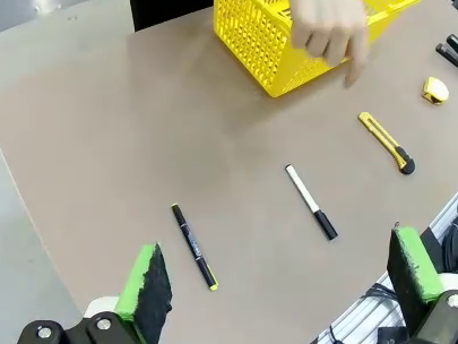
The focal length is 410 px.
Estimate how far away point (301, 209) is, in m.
0.62
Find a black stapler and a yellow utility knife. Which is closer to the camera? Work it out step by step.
Black stapler: at (457, 54), depth: about 93.7 cm
Yellow utility knife: at (388, 144), depth: about 72.6 cm
Compare the depths: 72.6 < 93.7
Closer to the camera: yellow utility knife
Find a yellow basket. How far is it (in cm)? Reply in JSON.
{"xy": [255, 27], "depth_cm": 63.2}
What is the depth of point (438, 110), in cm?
83.0
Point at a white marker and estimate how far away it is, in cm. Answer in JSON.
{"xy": [310, 204], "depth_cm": 62.5}
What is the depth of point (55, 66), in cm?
64.7
